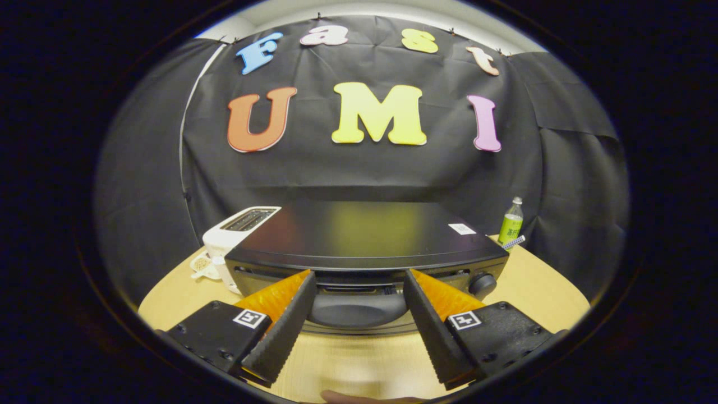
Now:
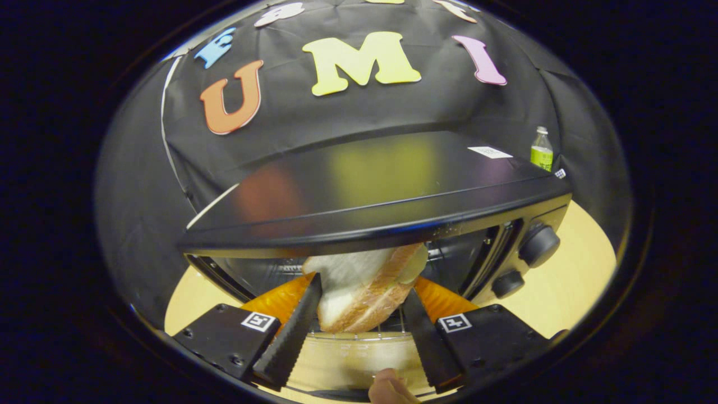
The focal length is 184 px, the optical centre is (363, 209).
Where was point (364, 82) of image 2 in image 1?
[378, 138]
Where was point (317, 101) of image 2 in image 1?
[333, 147]
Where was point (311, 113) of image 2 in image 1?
[325, 156]
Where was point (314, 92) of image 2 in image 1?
[333, 138]
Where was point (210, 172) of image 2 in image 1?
[216, 183]
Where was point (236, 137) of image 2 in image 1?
[252, 158]
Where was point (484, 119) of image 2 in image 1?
[471, 185]
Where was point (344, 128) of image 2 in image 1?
[350, 178]
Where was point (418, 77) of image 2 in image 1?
[424, 141]
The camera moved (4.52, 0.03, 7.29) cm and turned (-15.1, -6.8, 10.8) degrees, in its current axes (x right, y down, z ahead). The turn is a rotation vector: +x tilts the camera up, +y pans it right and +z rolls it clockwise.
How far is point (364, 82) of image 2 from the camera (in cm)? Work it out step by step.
In image 1: (378, 138)
Lens distortion: too large to triangulate
Depth by eye ≈ 41.8 cm
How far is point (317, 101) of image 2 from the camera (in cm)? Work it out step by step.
In image 1: (333, 147)
Lens distortion: too large to triangulate
Depth by eye ≈ 44.5 cm
